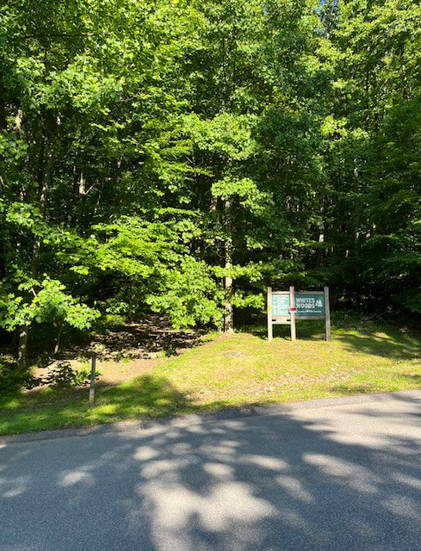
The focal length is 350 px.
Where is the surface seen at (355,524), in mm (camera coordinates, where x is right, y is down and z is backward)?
(1034, 1781, -2504)

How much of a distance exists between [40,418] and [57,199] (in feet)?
33.3

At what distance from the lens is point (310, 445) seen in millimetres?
4047

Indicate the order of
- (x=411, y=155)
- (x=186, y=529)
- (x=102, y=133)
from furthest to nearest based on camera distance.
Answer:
(x=411, y=155) > (x=102, y=133) > (x=186, y=529)

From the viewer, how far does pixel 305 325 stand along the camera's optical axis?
53.3 feet

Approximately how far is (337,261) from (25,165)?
15.4 metres

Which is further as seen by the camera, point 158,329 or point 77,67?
point 158,329

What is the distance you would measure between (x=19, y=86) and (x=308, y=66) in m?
11.0

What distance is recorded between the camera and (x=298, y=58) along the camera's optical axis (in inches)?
518

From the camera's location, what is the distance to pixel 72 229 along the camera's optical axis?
32.2ft

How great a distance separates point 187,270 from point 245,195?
351cm

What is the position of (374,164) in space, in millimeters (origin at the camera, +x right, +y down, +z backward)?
(7416, -5016, -15883)

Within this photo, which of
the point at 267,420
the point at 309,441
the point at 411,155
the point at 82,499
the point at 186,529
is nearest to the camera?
the point at 186,529

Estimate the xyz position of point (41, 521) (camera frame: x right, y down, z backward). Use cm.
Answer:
(-135, 196, -279)

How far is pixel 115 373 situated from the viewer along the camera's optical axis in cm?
1080

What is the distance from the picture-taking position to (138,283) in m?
11.9

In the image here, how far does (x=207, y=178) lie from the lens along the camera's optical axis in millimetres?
14555

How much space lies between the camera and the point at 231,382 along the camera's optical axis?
27.1 feet

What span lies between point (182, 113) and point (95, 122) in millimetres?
3742

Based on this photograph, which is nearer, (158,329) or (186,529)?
(186,529)

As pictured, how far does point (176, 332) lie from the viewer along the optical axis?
15.8m

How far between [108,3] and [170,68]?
299cm

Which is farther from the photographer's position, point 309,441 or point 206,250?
point 206,250
